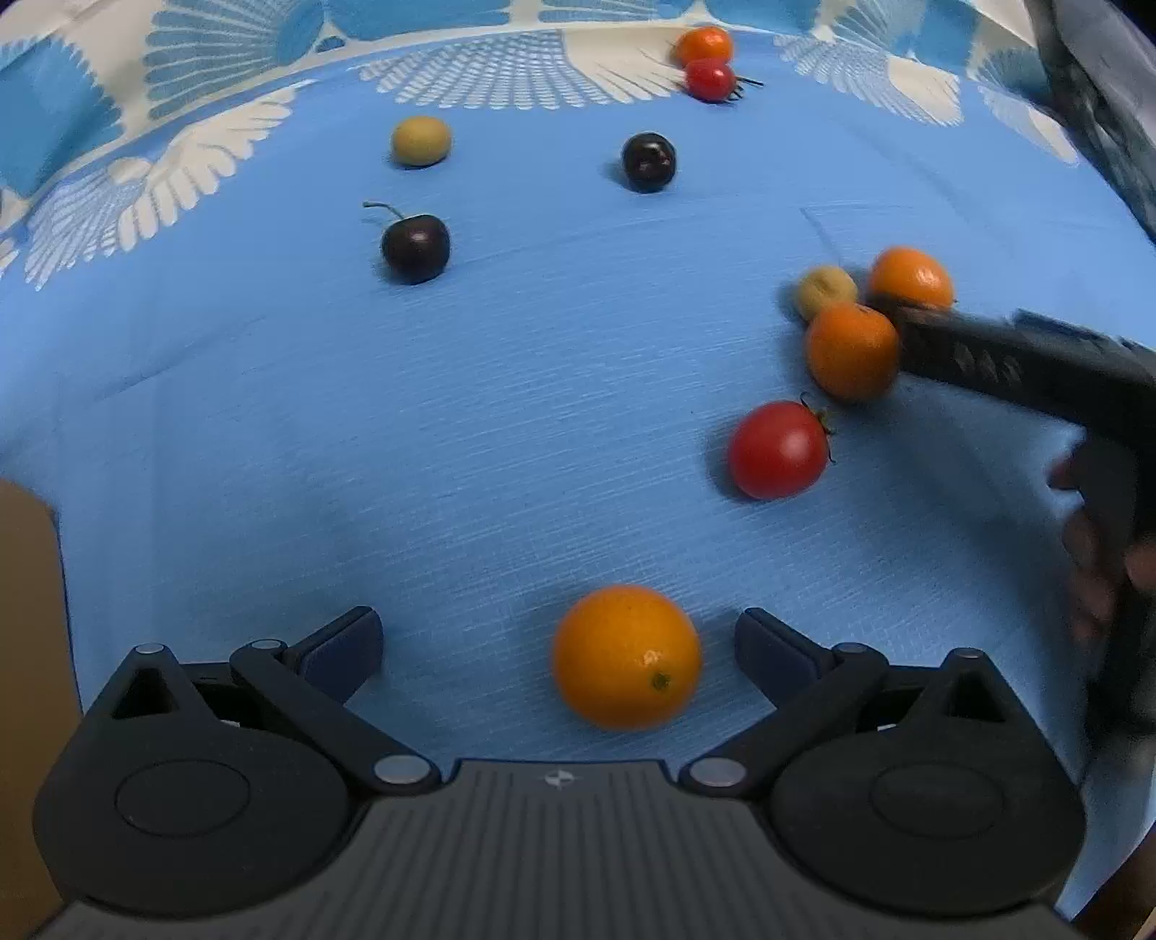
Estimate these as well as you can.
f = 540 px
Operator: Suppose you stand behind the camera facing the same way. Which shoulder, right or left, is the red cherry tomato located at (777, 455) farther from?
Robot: Left.
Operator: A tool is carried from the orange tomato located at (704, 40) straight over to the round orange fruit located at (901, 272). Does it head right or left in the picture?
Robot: Right.
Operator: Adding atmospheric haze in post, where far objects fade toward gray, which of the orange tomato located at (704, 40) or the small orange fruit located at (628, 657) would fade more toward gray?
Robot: The orange tomato.
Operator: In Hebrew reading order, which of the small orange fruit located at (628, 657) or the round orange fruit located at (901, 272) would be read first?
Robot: The round orange fruit.
